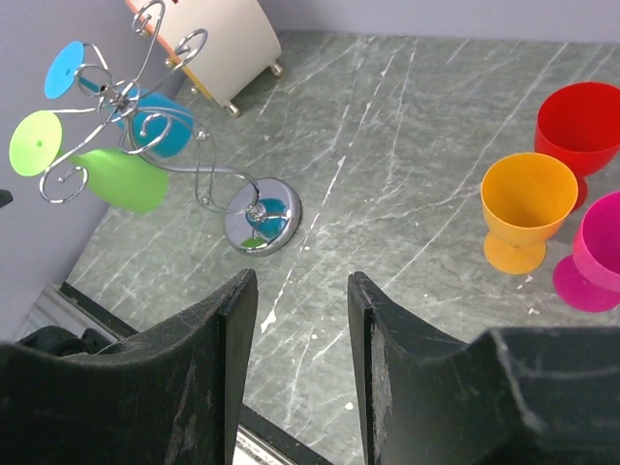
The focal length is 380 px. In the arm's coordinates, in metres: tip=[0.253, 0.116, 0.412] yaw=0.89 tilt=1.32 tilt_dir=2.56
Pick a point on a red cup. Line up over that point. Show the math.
Red cup: pixel (577, 123)
Spot straight below the gripper: (432, 359)
Gap right in the picture ≈ 0.197 m
Gap up in the picture ≈ 0.230 m
Picture right, in the arm's axes = (cos(yaw), sin(yaw)) = (cos(0.89), sin(0.89)) = (0.629, 0.777)
Picture up, in the arm's axes = (-sin(yaw), cos(yaw)) = (-0.777, 0.629)
Move = gap right · picture right + gap up · picture up = 0.197 · (0.629, 0.777) + 0.230 · (-0.777, 0.629) = (-0.055, 0.298) m
Target = tip + move = (0.253, 0.116) + (-0.055, 0.298) = (0.198, 0.414) m
Distance to move = √((-0.055)² + 0.298²) = 0.303 m
Already lined up (within 0.02 m)? 0.303 ≥ 0.02, so no
